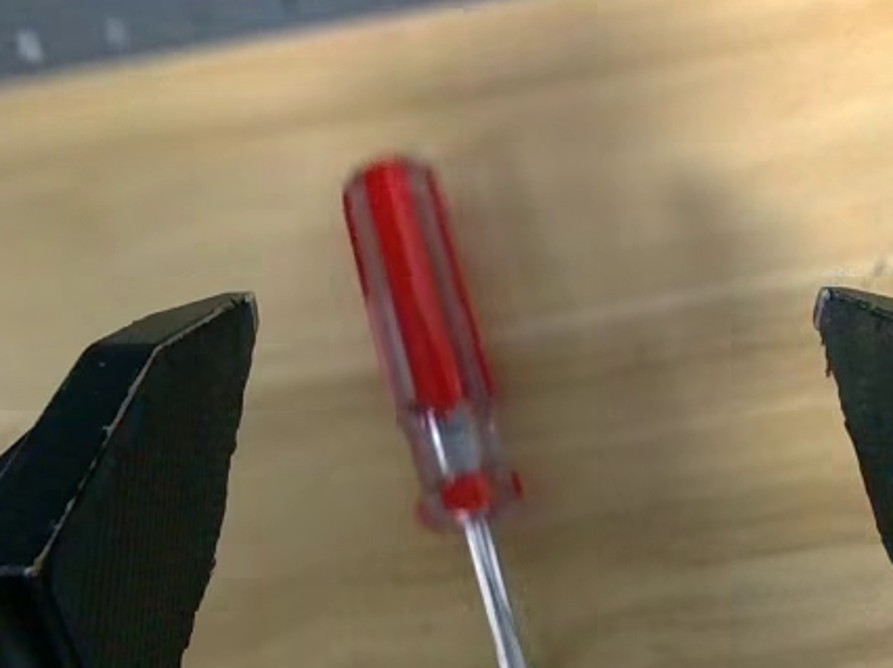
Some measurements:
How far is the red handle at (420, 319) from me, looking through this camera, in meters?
approximately 0.174 m
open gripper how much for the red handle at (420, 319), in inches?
approximately 0.8 in
